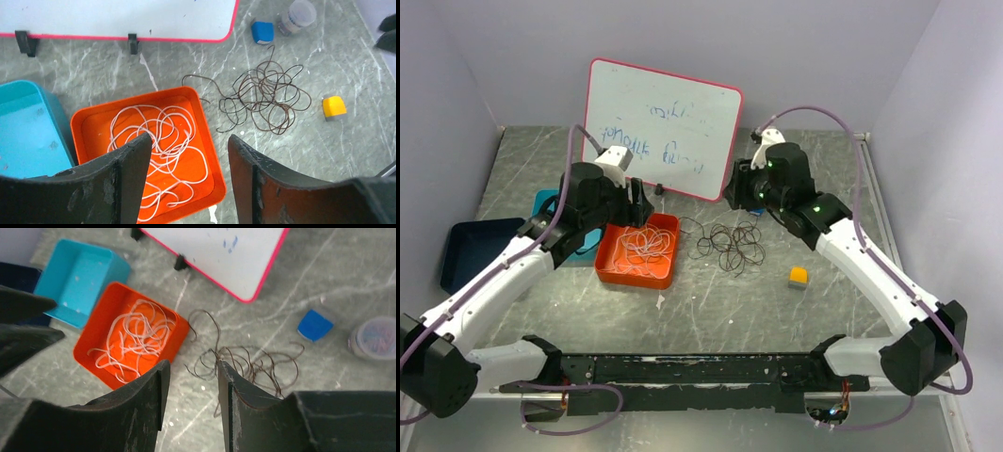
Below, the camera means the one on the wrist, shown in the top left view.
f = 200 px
How far to the left or right of where the gripper is pointing is the small blue block located at (261, 31), in millimeters? Answer: Just about 138 mm to the right.
How far apart are the jaw tips and the orange tray located at (215, 173), in millimeters? Answer: The gap is 200 mm.
Is the teal tray located at (23, 131) left or right of the gripper, and by how much, in millimeters? Answer: Should be 249 mm to the left.
Looking down the gripper's axis, how far ahead of the tips is the teal tray located at (23, 131), in millimeters? Answer: 80 mm.
